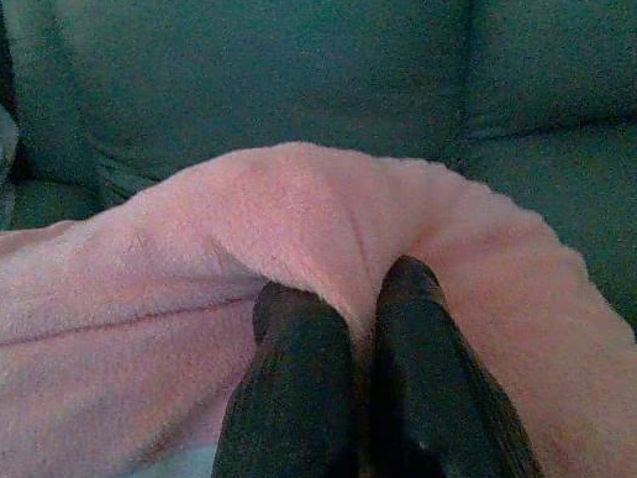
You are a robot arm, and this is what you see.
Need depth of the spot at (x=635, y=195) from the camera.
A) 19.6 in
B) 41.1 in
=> A
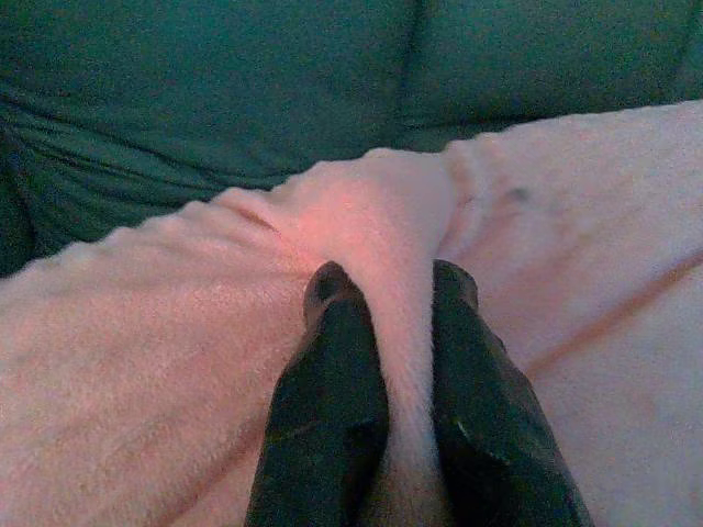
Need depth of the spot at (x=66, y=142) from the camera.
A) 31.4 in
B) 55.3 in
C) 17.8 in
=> C
